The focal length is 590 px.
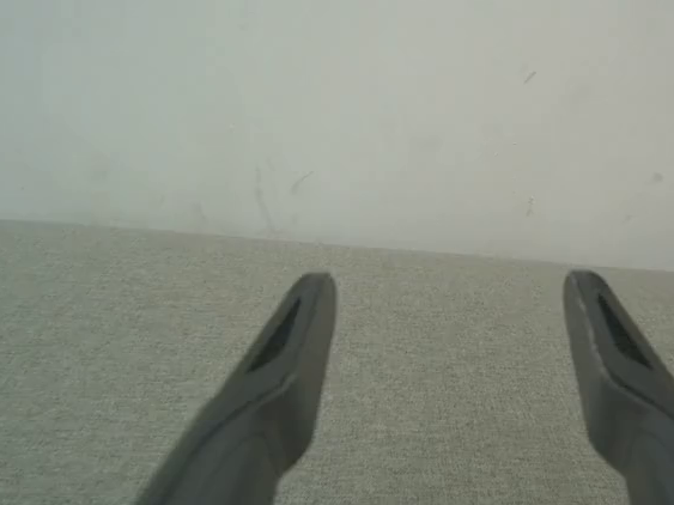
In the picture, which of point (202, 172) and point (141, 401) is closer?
point (141, 401)

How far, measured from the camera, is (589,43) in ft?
1.59

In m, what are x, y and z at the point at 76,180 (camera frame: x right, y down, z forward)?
(-0.244, -0.071, 0.621)

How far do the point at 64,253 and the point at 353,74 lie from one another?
0.26 m

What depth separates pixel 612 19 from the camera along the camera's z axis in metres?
0.47

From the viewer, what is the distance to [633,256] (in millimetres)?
593

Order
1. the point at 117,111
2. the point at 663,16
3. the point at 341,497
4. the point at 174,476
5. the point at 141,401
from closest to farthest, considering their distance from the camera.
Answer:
1. the point at 174,476
2. the point at 341,497
3. the point at 141,401
4. the point at 663,16
5. the point at 117,111

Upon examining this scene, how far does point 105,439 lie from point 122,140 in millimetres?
375

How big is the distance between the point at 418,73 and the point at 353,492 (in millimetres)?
377

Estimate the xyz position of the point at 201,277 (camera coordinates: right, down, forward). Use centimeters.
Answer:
(-8.4, 1.5, 40.8)

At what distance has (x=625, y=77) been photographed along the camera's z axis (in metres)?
0.49

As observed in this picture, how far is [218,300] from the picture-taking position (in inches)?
14.95

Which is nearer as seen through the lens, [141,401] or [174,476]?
[174,476]

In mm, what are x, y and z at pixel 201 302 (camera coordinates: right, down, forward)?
(-78, 29, 380)

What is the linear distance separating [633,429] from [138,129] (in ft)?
1.89

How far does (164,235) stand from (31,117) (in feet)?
0.73

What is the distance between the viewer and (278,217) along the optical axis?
2.033ft

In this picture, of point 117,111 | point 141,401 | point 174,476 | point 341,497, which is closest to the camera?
point 174,476

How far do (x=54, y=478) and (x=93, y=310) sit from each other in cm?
12.4

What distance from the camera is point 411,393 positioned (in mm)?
306

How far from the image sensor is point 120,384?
1.022 ft

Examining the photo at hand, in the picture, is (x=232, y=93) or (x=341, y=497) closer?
(x=341, y=497)

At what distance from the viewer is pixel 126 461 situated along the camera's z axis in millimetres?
269
